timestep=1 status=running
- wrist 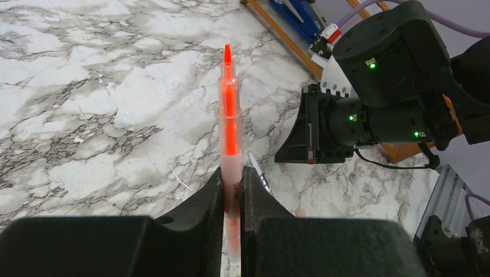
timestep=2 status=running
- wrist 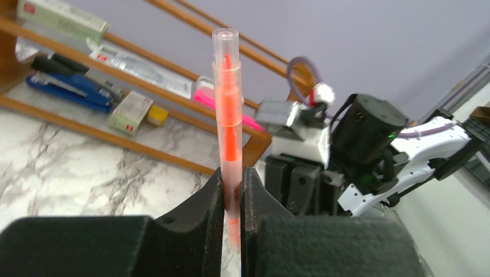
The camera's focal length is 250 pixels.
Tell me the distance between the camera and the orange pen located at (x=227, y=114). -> Around 0.099 m
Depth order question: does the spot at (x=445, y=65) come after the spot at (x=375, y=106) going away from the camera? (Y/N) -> Y
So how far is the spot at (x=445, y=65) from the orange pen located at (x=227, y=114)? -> Around 0.754 m
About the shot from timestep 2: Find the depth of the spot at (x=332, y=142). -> Around 0.293 m
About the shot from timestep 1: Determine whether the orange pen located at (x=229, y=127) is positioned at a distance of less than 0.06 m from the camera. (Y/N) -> N
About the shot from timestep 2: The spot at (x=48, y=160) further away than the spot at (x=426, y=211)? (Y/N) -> N
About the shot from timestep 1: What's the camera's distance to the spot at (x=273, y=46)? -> Around 0.534 m
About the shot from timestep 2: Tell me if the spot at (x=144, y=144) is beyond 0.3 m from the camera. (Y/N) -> Y
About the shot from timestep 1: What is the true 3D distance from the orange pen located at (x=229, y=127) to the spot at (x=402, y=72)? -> Around 0.169 m
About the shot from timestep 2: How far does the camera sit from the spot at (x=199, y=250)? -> Around 0.062 m
